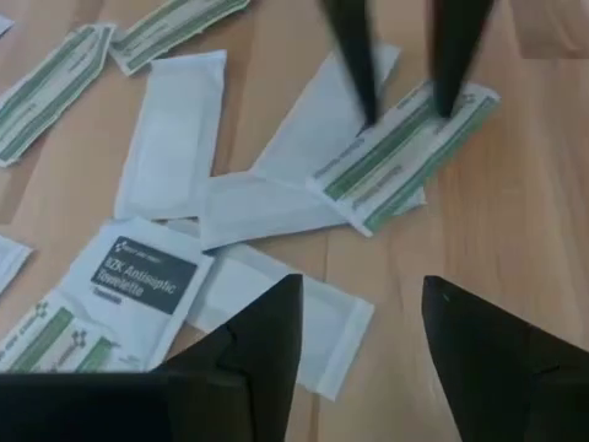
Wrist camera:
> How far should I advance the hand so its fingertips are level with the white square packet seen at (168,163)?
6.9 centimeters
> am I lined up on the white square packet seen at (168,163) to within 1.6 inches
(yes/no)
no
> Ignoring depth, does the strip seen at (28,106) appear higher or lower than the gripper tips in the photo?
higher
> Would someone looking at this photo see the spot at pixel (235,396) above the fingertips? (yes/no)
no
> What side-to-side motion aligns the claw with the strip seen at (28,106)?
15.4 centimeters to the left
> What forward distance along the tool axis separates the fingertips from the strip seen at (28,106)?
9.8 centimeters
